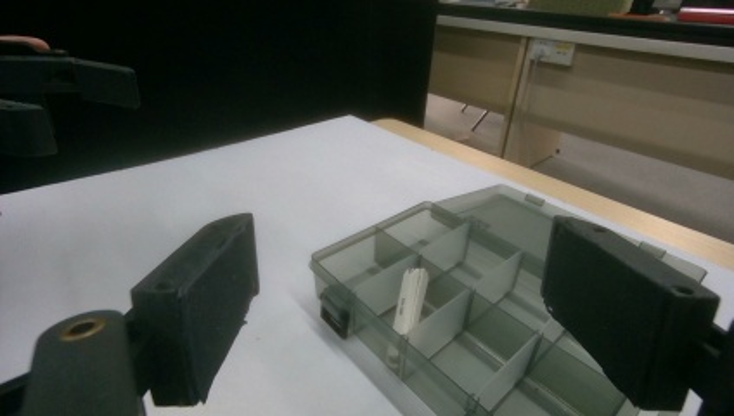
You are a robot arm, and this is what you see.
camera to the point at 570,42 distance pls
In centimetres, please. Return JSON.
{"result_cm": 136.1}
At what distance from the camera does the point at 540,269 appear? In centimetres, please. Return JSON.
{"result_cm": 27.3}
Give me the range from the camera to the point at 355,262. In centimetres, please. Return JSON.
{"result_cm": 30.7}
